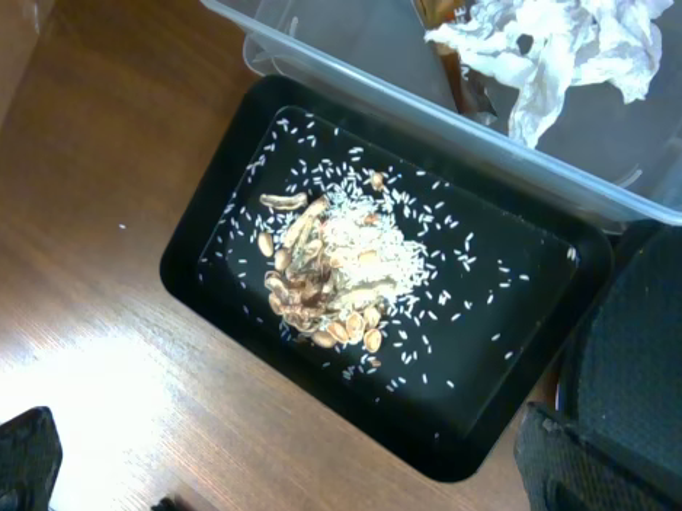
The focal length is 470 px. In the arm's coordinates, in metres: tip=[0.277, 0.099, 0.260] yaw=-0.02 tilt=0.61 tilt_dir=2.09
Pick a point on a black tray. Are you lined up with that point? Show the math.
Black tray: at (438, 421)
Going straight down, the gripper lands at: (413, 329)
Error right in the picture ≈ 0.017 m
Error up in the picture ≈ -0.066 m
Picture right, in the arm's axes = (cos(yaw), sin(yaw)) = (cos(-0.02), sin(-0.02)) = (1.000, -0.020)
Picture up, in the arm's axes = (-sin(yaw), cos(yaw)) = (0.020, 1.000)
Move = error right × picture right + error up × picture up = 0.017 × (1.000, -0.020) + (-0.066) × (0.020, 1.000) = (0.016, -0.066) m
Goal = tip + move = (0.277, 0.099) + (0.016, -0.066) = (0.293, 0.033) m
Distance to move = √(0.016² + (-0.066)²) = 0.068 m
Lined up (within 0.02 m)? 0.068 ≥ 0.02, so no
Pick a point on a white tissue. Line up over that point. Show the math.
White tissue: at (596, 37)
Going straight down, the gripper lands at: (413, 329)
Error right in the picture ≈ 0.111 m
Error up in the picture ≈ 0.180 m
Picture right, in the arm's axes = (cos(yaw), sin(yaw)) = (cos(-0.02), sin(-0.02)) = (1.000, -0.020)
Picture up, in the arm's axes = (-sin(yaw), cos(yaw)) = (0.020, 1.000)
Move = error right × picture right + error up × picture up = 0.111 × (1.000, -0.020) + 0.180 × (0.020, 1.000) = (0.115, 0.178) m
Goal = tip + move = (0.277, 0.099) + (0.115, 0.178) = (0.392, 0.277) m
Distance to move = √(0.115² + 0.178²) = 0.212 m
Lined up before moving (within 0.02 m)? 0.212 ≥ 0.02, so no
